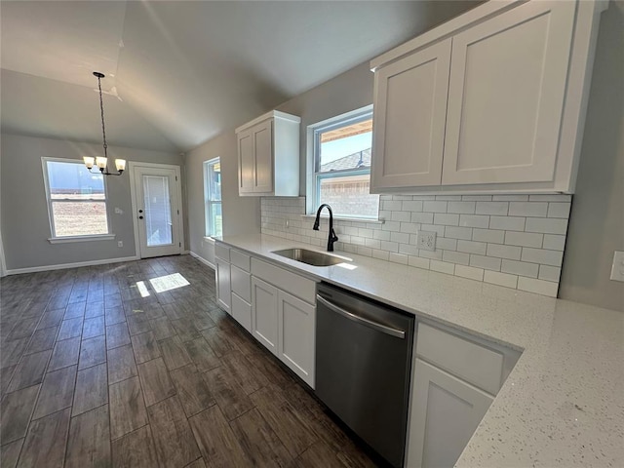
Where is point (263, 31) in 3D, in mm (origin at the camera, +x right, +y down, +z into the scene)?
(-387, -1622, 2016)

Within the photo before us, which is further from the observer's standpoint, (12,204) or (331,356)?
(12,204)

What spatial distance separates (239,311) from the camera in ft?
8.36

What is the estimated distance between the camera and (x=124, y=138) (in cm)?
498

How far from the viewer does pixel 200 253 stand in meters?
5.48

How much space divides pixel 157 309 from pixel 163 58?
2907mm

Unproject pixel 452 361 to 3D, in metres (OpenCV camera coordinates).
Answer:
(0.56, 0.51, 1.00)

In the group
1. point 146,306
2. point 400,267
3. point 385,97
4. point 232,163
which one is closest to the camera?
point 385,97

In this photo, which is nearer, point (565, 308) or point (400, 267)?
point (565, 308)

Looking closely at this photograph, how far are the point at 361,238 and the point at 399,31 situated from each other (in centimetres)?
146

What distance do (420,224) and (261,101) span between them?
234 cm

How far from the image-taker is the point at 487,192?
3.74 feet

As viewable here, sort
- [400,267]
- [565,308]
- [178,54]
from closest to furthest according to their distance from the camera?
[565,308] → [400,267] → [178,54]

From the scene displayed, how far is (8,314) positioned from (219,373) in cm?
291

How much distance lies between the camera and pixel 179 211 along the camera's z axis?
598cm

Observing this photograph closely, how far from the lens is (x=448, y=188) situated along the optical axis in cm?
126

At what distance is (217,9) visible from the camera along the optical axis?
1935 mm

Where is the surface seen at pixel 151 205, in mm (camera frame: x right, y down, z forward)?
(-3587, -643, 5621)

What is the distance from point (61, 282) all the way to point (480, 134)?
572 centimetres

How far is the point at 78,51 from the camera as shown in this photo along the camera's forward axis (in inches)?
117

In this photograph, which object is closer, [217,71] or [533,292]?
[533,292]

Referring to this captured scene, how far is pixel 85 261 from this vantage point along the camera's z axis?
4973mm

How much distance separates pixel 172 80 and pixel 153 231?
3671 millimetres
